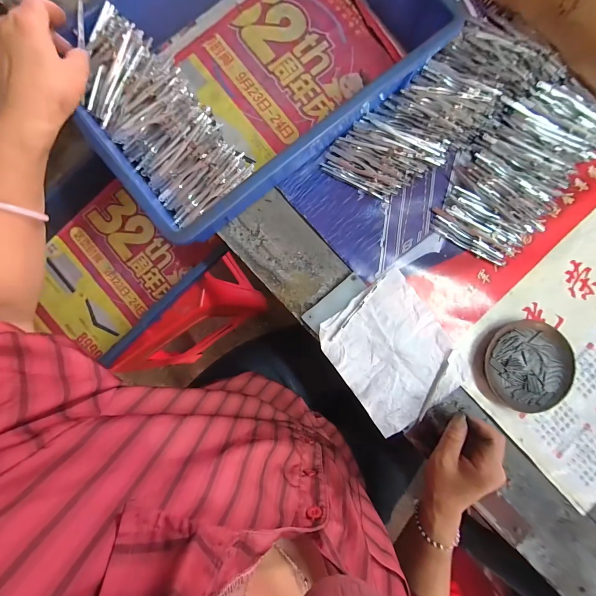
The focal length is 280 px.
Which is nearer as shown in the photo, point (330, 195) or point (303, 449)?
point (303, 449)

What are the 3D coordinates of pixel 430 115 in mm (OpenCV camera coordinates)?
(180, -248, 383)

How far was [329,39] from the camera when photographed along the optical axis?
0.401 m

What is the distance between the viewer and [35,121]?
257 mm

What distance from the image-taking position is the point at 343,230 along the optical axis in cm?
38.9

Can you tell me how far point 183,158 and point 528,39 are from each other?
497 millimetres

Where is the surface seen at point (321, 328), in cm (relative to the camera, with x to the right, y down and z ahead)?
(3.0, 4.0, 36.8)

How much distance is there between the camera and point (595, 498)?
369mm

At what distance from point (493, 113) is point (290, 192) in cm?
30.3

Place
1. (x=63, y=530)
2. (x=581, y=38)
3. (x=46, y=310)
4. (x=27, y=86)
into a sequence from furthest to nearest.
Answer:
(x=46, y=310)
(x=581, y=38)
(x=27, y=86)
(x=63, y=530)

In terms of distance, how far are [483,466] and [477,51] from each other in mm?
546

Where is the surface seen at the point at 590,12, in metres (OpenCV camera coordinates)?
(0.364, -0.356, 0.352)

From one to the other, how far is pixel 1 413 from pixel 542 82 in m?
0.689

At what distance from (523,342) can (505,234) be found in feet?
0.485

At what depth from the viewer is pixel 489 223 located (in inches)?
15.04

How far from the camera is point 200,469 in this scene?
0.211m

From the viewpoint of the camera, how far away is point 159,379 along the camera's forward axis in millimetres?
1061

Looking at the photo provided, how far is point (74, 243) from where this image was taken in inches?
21.86

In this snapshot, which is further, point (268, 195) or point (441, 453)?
point (268, 195)

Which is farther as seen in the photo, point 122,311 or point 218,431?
point 122,311

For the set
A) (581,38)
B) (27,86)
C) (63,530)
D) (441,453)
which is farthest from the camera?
(581,38)

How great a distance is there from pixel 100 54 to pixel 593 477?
814 mm

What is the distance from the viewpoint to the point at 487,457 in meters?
0.304
